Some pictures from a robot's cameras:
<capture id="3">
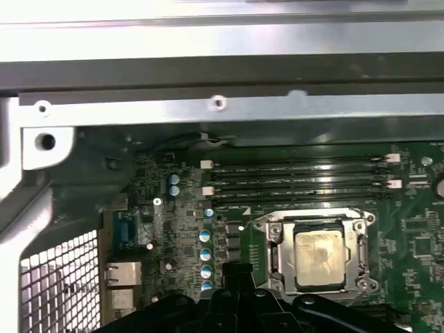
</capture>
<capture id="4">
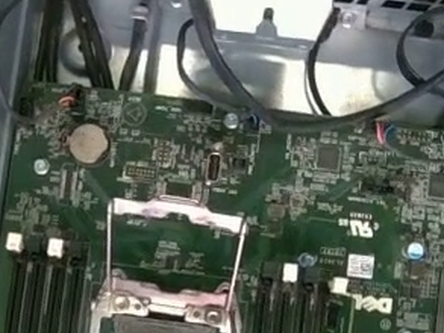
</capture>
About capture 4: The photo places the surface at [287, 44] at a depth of 0.246 metres.
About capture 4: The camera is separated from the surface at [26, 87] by 0.312 metres.
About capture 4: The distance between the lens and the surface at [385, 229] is 0.308 metres.
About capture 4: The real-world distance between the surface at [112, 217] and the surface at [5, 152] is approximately 0.064 metres.
